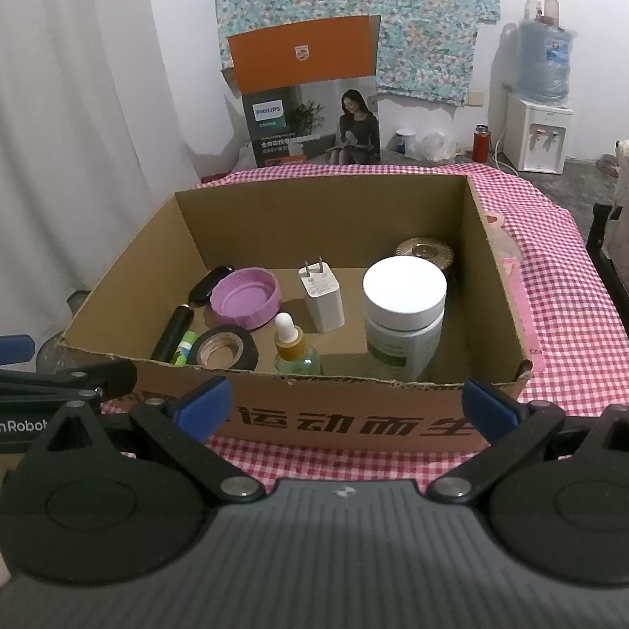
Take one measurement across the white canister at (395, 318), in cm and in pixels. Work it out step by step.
True size: about 4.7 cm
Opposite edges: (366, 318), (442, 318)
Size in pixels = 442 - 366 = 76 px
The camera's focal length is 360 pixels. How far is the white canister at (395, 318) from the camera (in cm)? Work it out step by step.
Distance from the camera = focal length * true size / size in pixels = 360 * 4.7 / 76 = 22.3 cm
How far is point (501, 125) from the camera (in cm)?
159.2
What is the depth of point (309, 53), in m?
0.92
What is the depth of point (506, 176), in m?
0.52
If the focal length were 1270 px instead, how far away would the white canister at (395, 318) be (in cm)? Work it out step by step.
Distance from the camera = focal length * true size / size in pixels = 1270 * 4.7 / 76 = 78.5 cm
